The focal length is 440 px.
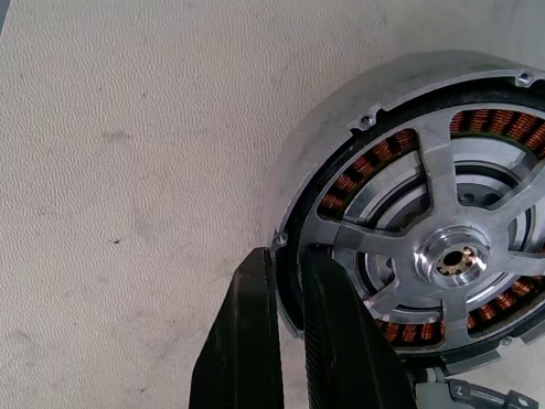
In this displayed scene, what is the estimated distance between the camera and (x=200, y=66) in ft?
0.43

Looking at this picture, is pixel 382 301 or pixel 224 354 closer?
pixel 224 354

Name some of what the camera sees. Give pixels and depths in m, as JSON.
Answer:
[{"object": "motor housing", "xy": [441, 254], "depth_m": 0.109}]

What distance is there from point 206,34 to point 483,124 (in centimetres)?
8.0

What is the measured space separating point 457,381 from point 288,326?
4.6 cm

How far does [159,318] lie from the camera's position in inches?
6.17

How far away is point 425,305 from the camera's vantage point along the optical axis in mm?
123

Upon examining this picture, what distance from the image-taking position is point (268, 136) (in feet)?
0.47

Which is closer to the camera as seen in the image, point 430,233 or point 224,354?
point 224,354

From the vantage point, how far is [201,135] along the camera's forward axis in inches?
5.44

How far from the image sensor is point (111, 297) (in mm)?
150

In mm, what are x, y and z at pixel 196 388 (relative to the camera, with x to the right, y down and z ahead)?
(-11, 27, 63)

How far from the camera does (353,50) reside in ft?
0.46

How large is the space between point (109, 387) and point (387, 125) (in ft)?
0.46

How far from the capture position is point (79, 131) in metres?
0.13

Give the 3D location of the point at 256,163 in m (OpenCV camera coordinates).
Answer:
(-0.005, -0.014, 0.145)

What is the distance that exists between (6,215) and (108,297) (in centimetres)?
4.4
